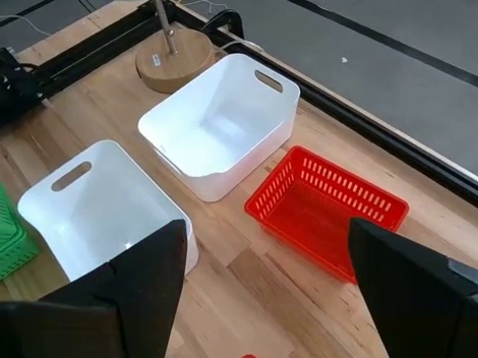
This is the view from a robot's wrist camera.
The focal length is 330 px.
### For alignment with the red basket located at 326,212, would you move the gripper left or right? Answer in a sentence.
The red basket located at 326,212 lies to the gripper's right.

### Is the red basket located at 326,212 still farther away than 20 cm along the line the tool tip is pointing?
Yes

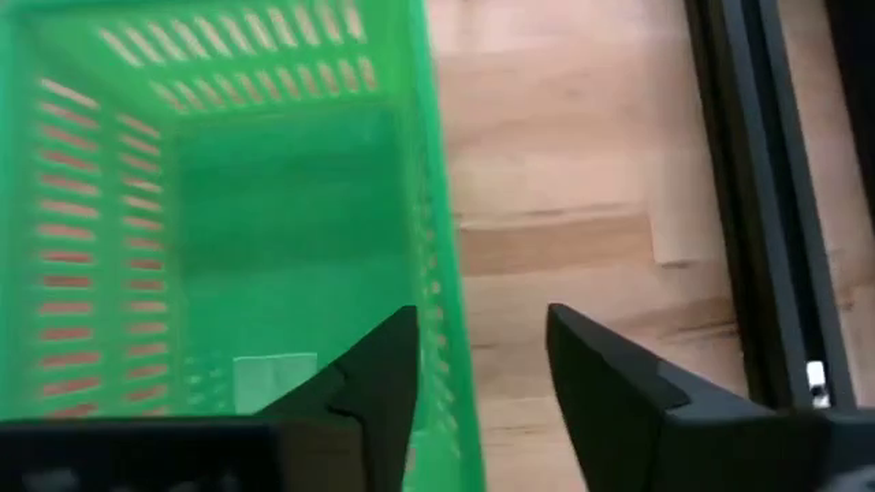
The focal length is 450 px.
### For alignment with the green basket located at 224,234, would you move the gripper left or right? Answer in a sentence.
The green basket located at 224,234 lies to the gripper's left.

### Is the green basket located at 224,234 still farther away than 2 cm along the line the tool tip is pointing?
Yes

